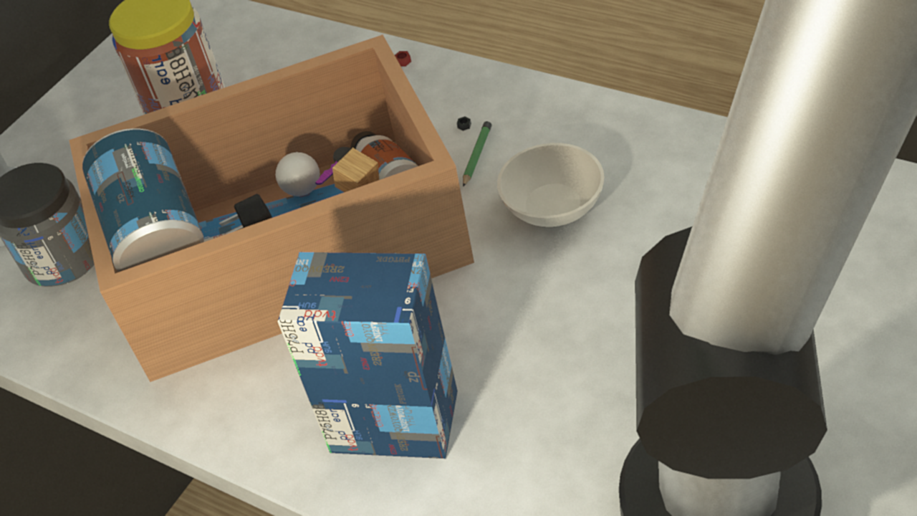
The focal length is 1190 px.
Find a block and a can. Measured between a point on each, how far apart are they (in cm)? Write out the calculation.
Block: pixel (354, 171), depth ≈ 99.9 cm
Can: pixel (139, 198), depth ≈ 94.4 cm
Gap in the image plane ≈ 16.8 cm
Depth gap = 99.9 − 94.4 = 5.5 cm
Straight-line distance = √(gap in the image plane² + depth gap²) = √(16.8² + 5.5²) = 17.7 cm
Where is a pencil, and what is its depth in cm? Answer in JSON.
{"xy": [476, 152], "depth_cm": 114.6}
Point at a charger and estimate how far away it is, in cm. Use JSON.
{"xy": [248, 213], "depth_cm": 103.0}
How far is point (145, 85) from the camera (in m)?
1.15
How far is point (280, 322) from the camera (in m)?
0.82
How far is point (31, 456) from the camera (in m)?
1.60
